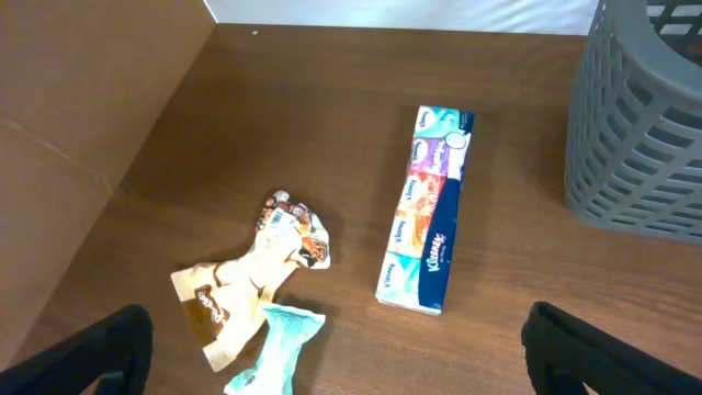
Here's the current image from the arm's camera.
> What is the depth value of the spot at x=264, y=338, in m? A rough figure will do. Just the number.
0.45
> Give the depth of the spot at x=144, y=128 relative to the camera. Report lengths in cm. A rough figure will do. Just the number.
65
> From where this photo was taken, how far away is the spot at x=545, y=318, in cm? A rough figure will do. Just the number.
8
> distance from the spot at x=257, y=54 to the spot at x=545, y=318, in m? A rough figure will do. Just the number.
0.73
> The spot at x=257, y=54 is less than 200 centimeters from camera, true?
yes
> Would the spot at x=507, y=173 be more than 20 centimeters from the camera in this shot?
yes
